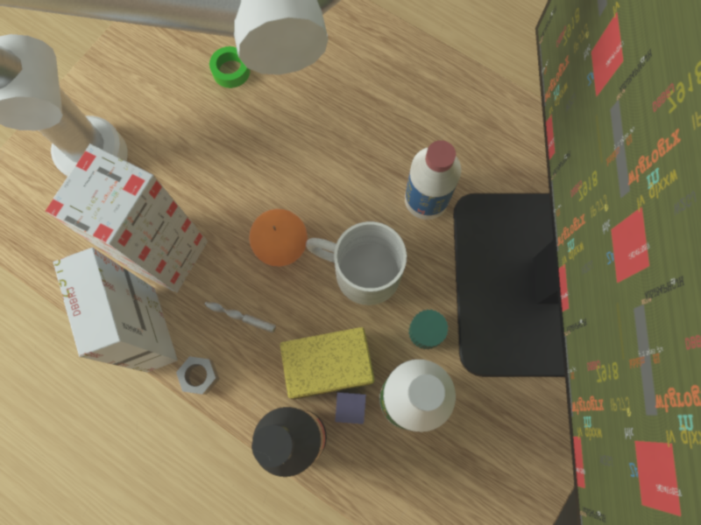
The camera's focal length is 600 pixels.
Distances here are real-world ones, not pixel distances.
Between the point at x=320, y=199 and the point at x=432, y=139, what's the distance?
16.2 centimetres.
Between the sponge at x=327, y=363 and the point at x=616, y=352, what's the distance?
29.8 centimetres.
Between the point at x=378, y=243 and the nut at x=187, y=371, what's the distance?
26.2 centimetres.
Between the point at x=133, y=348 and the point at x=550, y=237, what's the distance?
47.8 centimetres.
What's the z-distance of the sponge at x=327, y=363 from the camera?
64.6 centimetres.
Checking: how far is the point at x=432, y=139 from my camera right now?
75.7 centimetres.
